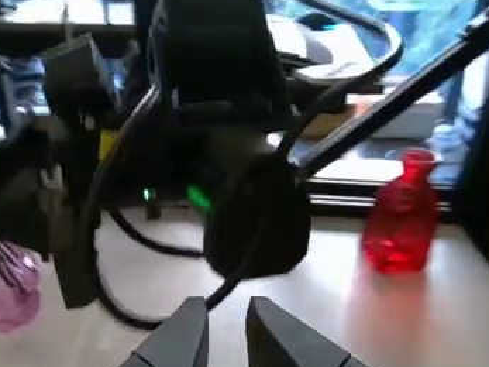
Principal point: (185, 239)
Query: Relative to the camera, where is the small red vase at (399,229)? Axes are x right, y down, z forward; units are mm.
Result: [206, -9, 438]
